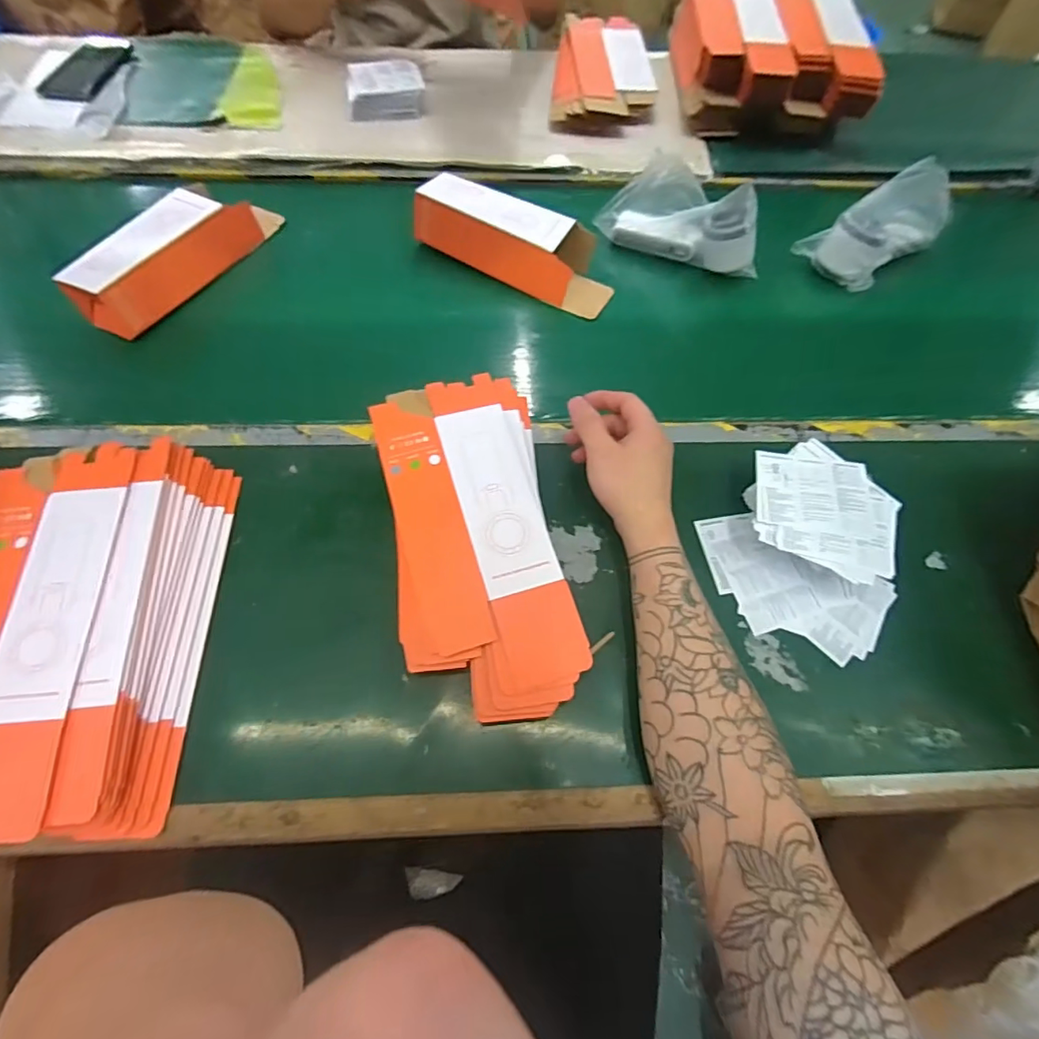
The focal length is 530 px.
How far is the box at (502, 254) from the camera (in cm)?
61.9
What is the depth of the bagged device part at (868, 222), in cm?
64.9
